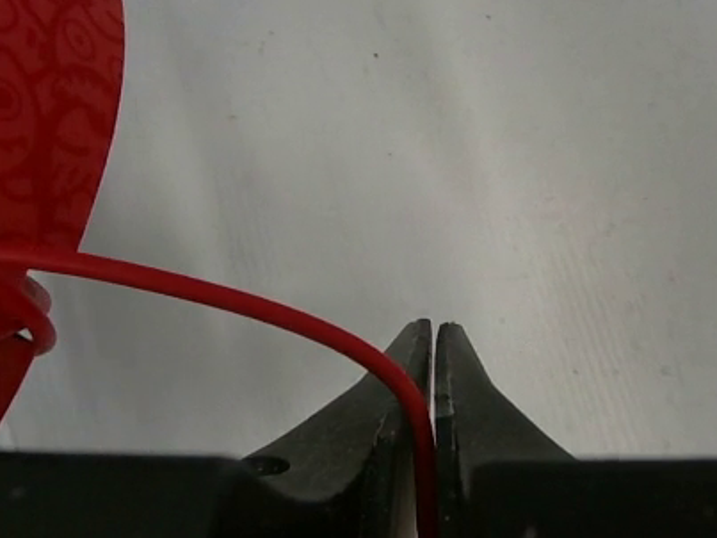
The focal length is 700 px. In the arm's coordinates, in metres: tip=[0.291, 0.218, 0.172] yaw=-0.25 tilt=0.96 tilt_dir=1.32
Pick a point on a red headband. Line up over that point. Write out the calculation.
Red headband: at (9, 31)
Where the gripper would land: (448, 327)
Gap right in the image ≈ -0.060 m
Gap up in the image ≈ 0.047 m
Image right, in the arm's axes = (cos(yaw), sin(yaw)) = (cos(-0.25), sin(-0.25)) = (0.969, -0.247)
Image up, in the arm's axes = (-sin(yaw), cos(yaw)) = (0.247, 0.969)
Move = gap right × image right + gap up × image up = -0.060 × (0.969, -0.247) + 0.047 × (0.247, 0.969) = (-0.047, 0.060) m
Goal = tip + move = (0.291, 0.218) + (-0.047, 0.060) = (0.244, 0.278) m
Length of the move = √((-0.047)² + 0.060²) = 0.076 m
Lined up before the move (within 0.02 m)? 0.076 ≥ 0.02, so no
